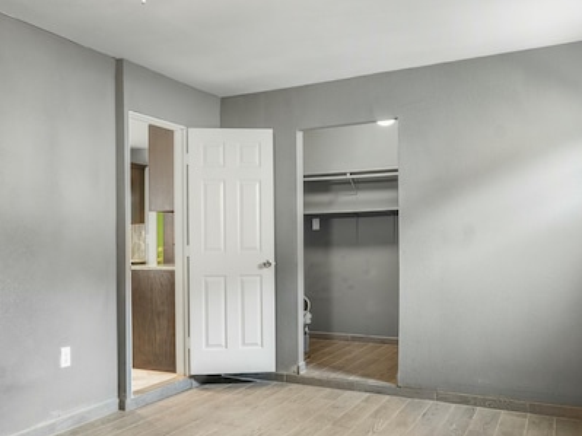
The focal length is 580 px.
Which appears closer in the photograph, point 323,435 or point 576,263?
point 323,435

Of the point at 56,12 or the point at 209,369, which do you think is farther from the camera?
the point at 209,369

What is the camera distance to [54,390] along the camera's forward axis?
3.41 metres

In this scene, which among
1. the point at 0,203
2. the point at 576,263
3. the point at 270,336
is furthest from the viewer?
the point at 270,336

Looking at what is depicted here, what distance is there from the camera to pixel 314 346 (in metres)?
6.30

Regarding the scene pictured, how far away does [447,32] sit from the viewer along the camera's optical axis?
3.88 meters

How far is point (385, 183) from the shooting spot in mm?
6444

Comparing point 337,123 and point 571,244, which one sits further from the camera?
point 337,123

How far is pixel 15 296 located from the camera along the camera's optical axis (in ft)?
10.4

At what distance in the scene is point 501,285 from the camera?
14.1ft

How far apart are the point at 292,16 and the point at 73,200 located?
5.83 ft

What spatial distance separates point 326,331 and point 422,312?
243 cm

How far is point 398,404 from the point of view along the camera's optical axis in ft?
13.9

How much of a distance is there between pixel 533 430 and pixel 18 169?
3495mm

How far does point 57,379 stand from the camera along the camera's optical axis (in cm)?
343

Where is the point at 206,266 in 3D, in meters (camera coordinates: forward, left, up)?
(4.72, 0.70, -0.40)

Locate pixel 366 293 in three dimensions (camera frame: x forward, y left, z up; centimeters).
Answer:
(664, -84, -86)

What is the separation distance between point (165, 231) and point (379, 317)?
8.54 feet

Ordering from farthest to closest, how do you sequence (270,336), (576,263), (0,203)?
(270,336)
(576,263)
(0,203)

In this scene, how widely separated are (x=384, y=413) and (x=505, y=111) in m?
2.27

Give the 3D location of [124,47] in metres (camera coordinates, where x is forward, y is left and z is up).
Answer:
(3.85, 1.12, 1.15)

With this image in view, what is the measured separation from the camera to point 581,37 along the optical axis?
13.4ft

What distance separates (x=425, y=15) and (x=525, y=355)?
7.81 feet
